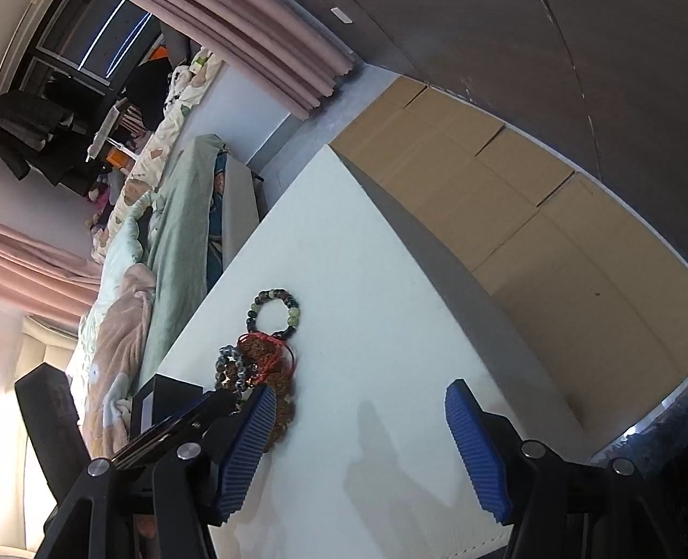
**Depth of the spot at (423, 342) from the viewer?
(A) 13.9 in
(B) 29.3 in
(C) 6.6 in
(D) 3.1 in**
(C)

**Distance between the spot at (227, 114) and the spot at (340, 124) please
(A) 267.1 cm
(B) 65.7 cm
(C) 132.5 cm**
(B)

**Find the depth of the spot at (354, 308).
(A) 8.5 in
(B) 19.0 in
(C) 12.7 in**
(A)

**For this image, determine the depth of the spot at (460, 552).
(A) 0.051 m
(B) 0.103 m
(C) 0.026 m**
(B)

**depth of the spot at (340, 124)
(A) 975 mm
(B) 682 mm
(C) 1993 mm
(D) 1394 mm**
(D)

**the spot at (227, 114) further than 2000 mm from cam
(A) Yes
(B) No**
(B)

